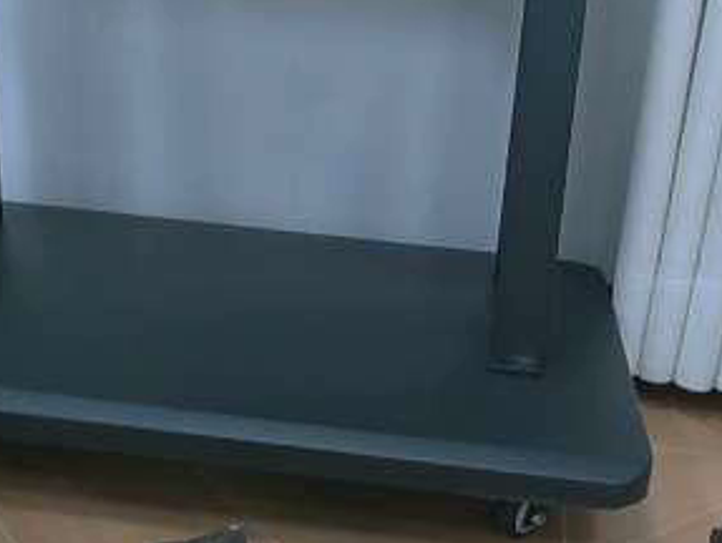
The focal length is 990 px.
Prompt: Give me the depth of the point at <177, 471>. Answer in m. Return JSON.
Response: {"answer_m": 0.727}

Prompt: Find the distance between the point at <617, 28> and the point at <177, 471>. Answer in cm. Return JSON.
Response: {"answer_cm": 55.7}

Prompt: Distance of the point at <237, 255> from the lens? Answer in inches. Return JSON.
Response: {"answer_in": 36.9}

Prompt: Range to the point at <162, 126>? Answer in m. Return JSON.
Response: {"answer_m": 1.053}

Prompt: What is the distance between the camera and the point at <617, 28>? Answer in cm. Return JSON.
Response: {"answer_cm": 91.0}

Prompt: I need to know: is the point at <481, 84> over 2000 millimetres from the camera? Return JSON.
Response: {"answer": false}

